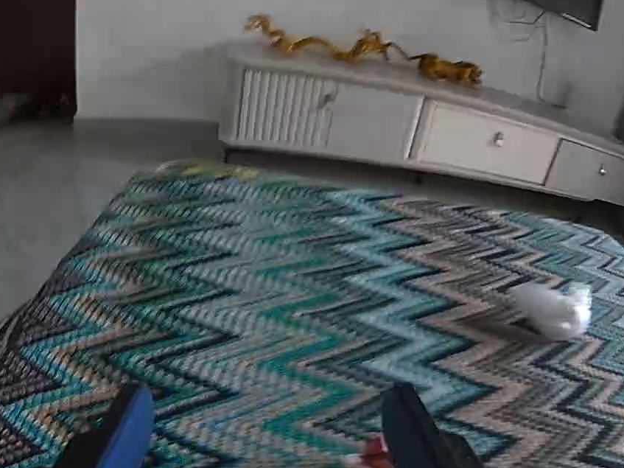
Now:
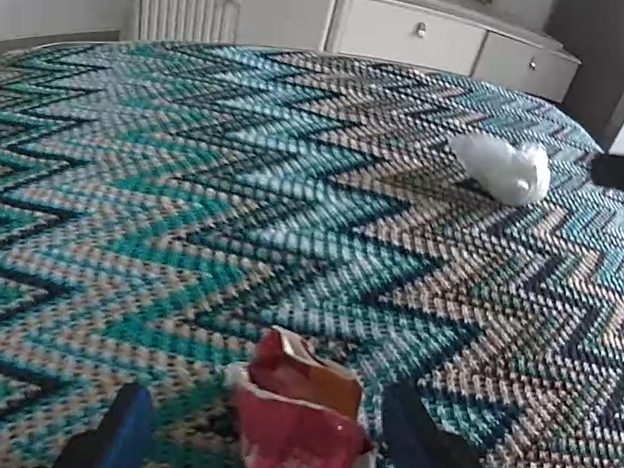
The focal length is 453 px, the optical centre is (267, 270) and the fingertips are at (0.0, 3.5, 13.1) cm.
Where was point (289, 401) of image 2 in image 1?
out of view
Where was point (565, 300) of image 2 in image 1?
[588, 418]
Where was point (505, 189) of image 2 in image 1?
[551, 329]
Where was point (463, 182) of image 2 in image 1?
[519, 321]
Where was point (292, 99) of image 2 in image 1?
[391, 246]
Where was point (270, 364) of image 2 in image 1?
[374, 456]
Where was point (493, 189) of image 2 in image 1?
[541, 328]
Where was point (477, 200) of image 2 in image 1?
[529, 337]
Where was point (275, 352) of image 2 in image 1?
[378, 450]
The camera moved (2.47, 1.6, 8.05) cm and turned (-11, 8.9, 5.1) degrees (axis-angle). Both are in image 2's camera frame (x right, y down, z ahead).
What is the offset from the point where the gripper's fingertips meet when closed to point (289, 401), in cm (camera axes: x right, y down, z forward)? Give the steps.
Match in image 1: out of view, so can't triangulate
Estimated depth ≈ 11.3 cm
Right of the camera = (x − centre x) × depth / focal length = (289 − 267) × 11.3 / 453 = 0.5 cm
Down from the camera = (y − centre y) × depth / focal length = (401 − 270) × 11.3 / 453 = 3.3 cm
Offset = (right, down, depth) − fingertips = (0.5, 3.3, 11.3) − (0.0, 3.5, 13.1) = (0.5, -0.2, -1.8) cm
Between the fingers? yes
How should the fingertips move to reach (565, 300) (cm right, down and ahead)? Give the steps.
Match in image 1: (588, 418)
Lens distortion: too large to triangulate
Estimated depth ≈ 20.1 cm
Right of the camera ≈ 15.7 cm
Down from the camera ≈ 1.5 cm
Offset = (right, down, depth) − fingertips = (15.7, 1.5, 20.1) − (0.0, 3.5, 13.1) = (15.7, -2.0, 7.0) cm
Between the fingers? no
